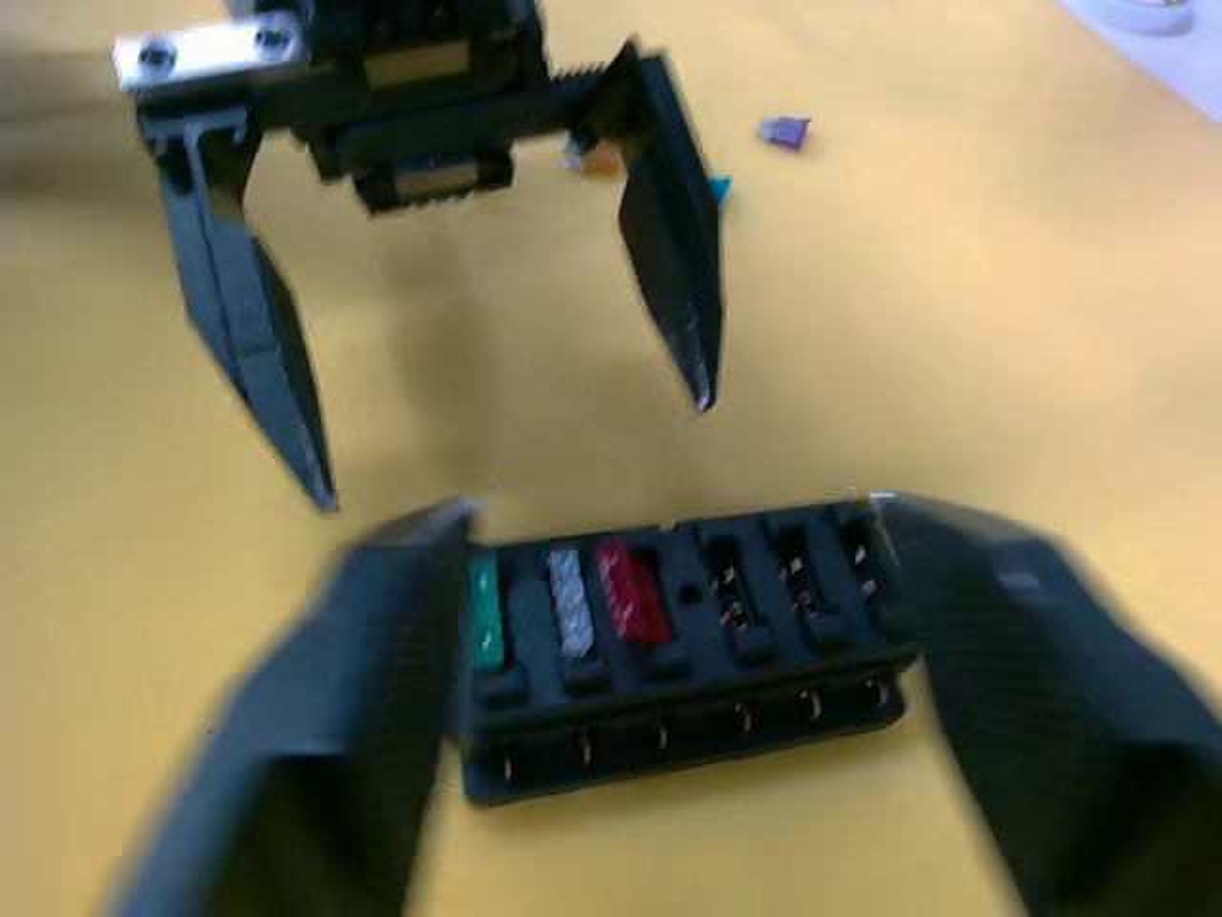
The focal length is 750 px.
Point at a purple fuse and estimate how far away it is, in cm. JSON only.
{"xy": [783, 132], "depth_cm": 29.0}
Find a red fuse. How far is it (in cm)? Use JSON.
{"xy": [631, 587], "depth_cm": 14.1}
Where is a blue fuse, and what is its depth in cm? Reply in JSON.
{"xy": [562, 562], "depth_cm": 14.5}
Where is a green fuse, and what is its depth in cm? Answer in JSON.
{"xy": [485, 577], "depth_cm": 14.1}
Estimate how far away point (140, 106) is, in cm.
13.8
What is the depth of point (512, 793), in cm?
13.7
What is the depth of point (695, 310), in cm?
15.6
